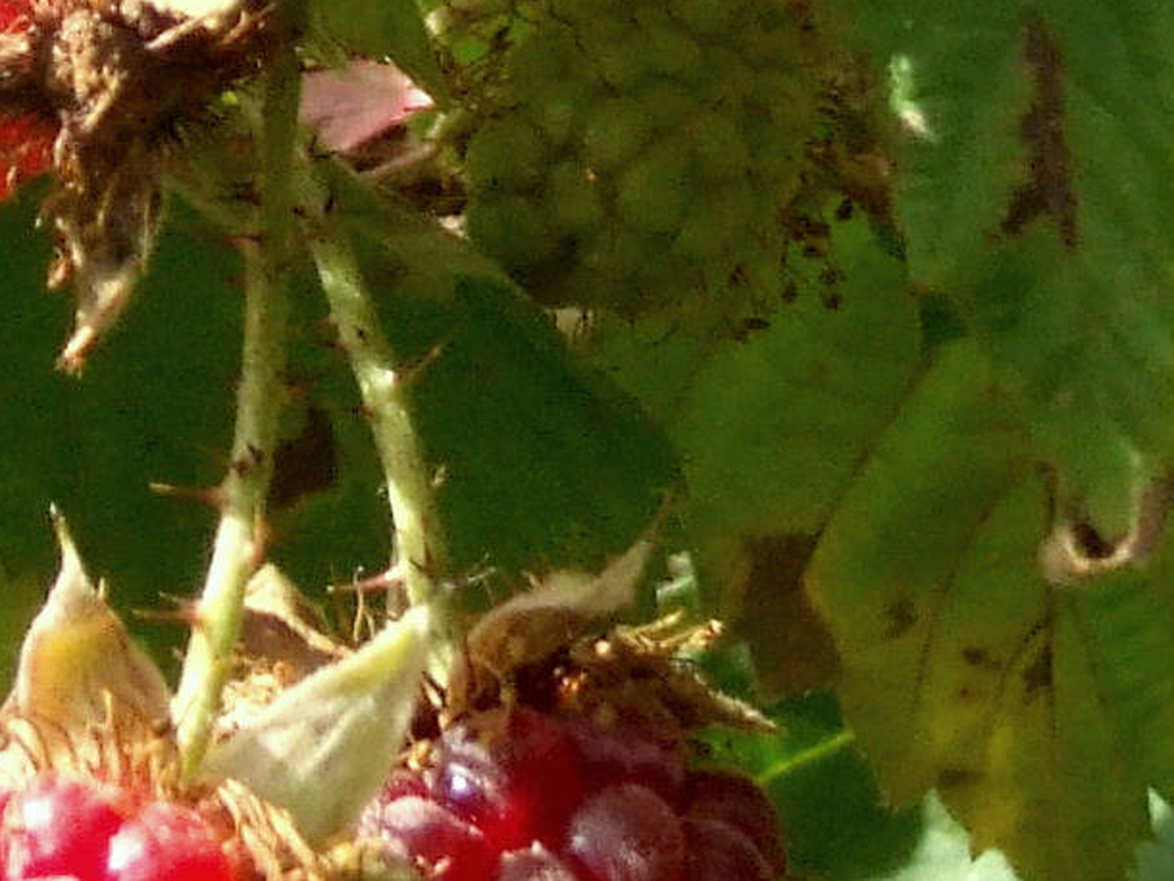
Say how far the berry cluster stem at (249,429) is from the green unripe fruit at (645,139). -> 0.8 inches
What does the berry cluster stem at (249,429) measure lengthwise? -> 1.0 inches
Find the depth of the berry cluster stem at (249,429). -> 7.8 inches
